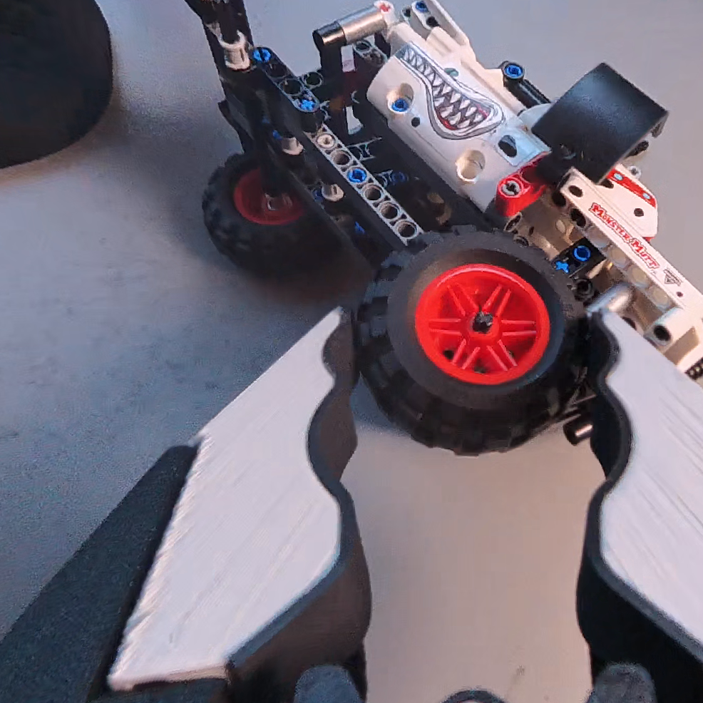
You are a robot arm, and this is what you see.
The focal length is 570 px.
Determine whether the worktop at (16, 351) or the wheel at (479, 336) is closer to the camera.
The wheel

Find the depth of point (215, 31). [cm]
Approximately 18.2 cm

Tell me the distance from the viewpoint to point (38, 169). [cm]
Approximately 28.7 cm

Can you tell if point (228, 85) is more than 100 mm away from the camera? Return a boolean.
True

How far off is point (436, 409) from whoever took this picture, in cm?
Approximately 12.3 cm

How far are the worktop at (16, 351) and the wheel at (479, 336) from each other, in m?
Approximately 0.187 m

